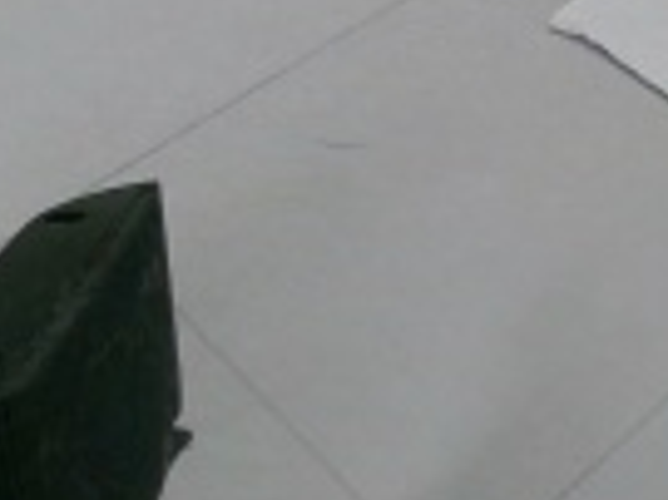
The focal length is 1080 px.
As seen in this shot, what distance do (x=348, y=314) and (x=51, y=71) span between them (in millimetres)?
75

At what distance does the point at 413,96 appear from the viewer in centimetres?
19.9

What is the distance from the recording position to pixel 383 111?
7.74 inches

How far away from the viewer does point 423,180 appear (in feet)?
0.61

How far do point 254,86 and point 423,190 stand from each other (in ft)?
0.13

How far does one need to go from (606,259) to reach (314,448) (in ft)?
0.19

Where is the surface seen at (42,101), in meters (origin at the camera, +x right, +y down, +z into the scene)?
(-0.051, -0.026, 0.200)

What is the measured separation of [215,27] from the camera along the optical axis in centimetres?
21.0

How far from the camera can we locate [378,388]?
0.16 m

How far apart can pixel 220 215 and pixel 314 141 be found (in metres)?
0.02

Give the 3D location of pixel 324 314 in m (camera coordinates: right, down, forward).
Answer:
(-0.001, 0.010, 0.172)

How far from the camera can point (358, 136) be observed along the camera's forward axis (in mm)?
194

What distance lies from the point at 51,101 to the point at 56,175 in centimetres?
1.7

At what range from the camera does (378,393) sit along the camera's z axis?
0.534 ft

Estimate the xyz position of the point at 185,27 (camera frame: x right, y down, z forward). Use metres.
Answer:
(-0.027, -0.041, 0.211)

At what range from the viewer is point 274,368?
0.544ft

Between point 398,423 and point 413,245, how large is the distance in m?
0.03

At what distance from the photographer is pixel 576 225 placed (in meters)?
0.18
